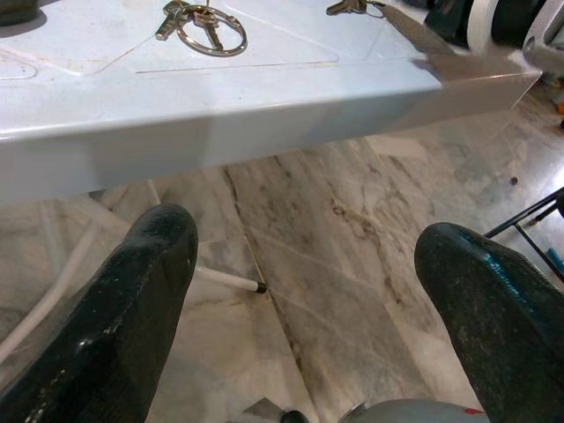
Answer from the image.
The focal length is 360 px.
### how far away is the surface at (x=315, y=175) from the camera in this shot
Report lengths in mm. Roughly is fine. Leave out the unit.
1151

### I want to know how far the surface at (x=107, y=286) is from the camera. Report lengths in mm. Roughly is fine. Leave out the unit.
62

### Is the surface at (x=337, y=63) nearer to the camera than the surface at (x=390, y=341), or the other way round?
surface at (x=337, y=63)

